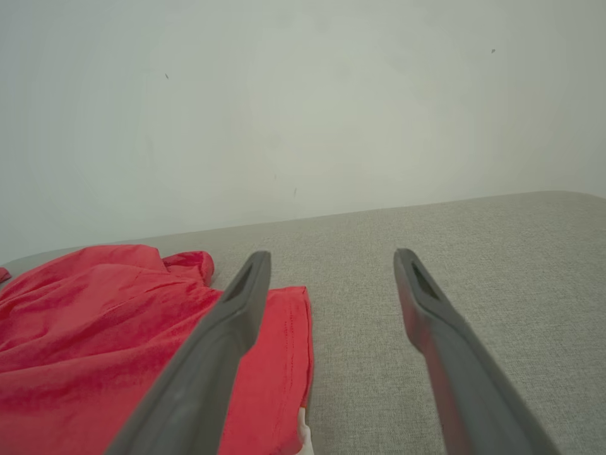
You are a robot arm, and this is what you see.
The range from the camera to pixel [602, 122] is 49 cm.
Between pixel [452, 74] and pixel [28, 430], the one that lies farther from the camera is pixel [452, 74].
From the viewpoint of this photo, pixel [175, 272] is 32 cm away.
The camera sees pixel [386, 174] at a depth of 60 cm.
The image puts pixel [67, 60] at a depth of 63 cm.
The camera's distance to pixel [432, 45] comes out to 51 cm.
